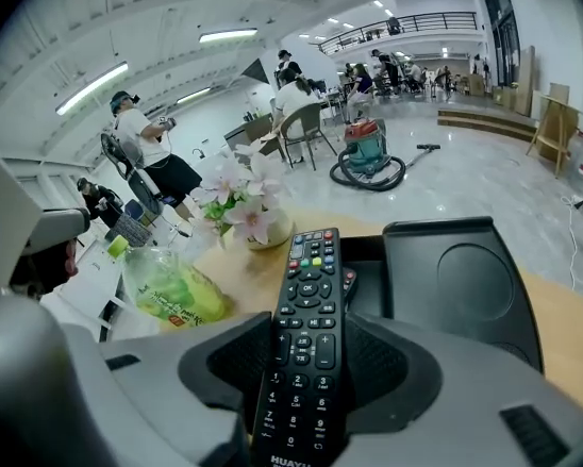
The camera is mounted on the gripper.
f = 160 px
Q1. Farther one, the remote control near [306, 333] or the spot at [325, 246]?
A1. The spot at [325, 246].

Q2. depth of the spot at [245, 288]
A2. Around 11.6 inches.

Q3. Tell me: the spot at [307, 156] or the spot at [335, 318], which is nearer the camera?
A3. The spot at [335, 318].

Q4. Tell me the distance from the viewpoint to the spot at [386, 160].
A4. Around 47.0 inches.

Q5. what is distance of the spot at [397, 117] to the camera
A5. Around 95.8 inches.

Q6. Determine whether the spot at [302, 168] is located at a distance greater than 55 inches from the camera.
A6. Yes.

Q7. Estimate, in the real 3D scene, the distance from the remote control near [306, 333] to the spot at [302, 168].
A7. Around 79.3 inches.

